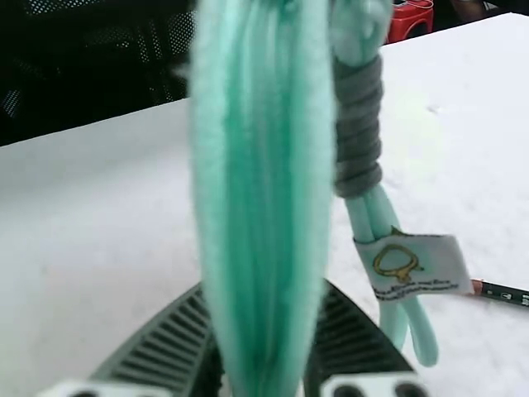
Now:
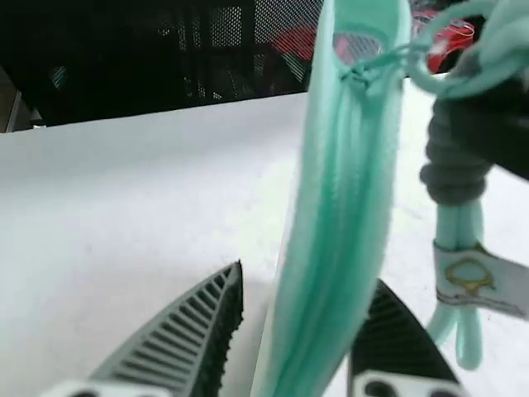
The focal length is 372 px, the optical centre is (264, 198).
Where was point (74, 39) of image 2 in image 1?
[31, 61]
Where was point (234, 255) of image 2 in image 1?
hidden
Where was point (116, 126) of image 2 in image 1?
[78, 143]
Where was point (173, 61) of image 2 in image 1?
[136, 74]
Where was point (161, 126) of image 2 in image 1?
[125, 137]
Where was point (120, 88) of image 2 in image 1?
[84, 107]
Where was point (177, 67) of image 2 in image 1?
[141, 80]
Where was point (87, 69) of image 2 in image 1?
[47, 91]
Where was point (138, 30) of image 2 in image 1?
[96, 45]
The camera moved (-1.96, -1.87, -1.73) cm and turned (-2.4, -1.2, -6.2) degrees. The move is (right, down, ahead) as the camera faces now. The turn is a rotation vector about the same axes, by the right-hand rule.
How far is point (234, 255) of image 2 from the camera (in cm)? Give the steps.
In image 1: hidden, so can't triangulate
Depth by eye ≈ 31.9 cm
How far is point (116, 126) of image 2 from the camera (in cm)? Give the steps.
In image 1: (78, 143)
Lens distortion: small
Without the rotation = (78, 143) rotated by (2.4, 1.2, 6.2) degrees = (94, 108)
Parallax in x = 94 - 116 = -22 px
Pixels from centre = 94 - 264 = -170 px
Depth = (focal length × move right - pixels from centre × move ahead) / parallax = (372 × (-1.96) - (-170) × (-1.73)) / (-22) = (-729.12 - 294.1) / (-22) = -1023.22 / (-22) = 46.5 cm
